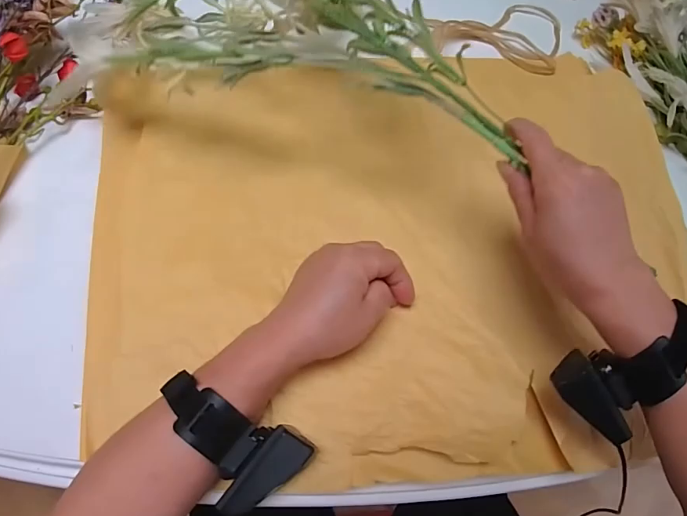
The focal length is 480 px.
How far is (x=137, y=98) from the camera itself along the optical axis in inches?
16.36

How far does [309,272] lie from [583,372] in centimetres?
19.1

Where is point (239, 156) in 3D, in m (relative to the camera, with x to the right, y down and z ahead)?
(-0.089, -0.089, 0.410)

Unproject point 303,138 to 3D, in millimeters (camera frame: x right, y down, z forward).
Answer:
(-35, -108, 427)

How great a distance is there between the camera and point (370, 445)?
1.006ft

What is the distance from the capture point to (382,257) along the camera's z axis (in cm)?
32.5

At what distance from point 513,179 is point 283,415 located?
0.219m

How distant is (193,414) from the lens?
0.265 metres

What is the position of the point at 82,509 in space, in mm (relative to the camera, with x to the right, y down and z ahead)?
(-147, 148, 223)

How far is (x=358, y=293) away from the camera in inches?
12.05

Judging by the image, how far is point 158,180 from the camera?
1.265 feet

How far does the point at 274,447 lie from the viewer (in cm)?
28.4

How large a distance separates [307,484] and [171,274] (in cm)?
18.2

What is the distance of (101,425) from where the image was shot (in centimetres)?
30.6

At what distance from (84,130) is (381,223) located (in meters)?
0.307

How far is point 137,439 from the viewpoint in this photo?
0.253 meters
